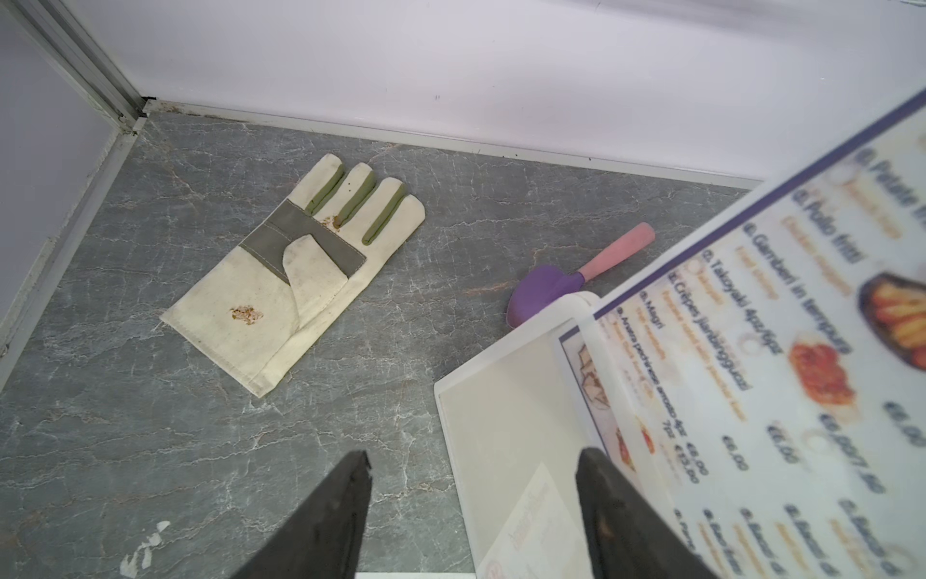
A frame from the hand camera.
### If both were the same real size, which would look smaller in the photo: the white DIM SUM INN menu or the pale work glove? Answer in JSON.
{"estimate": "the pale work glove"}

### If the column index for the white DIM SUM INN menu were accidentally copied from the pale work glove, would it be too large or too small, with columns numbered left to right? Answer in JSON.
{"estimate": "too small"}

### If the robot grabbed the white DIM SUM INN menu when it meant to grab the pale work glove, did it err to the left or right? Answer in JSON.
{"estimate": "right"}

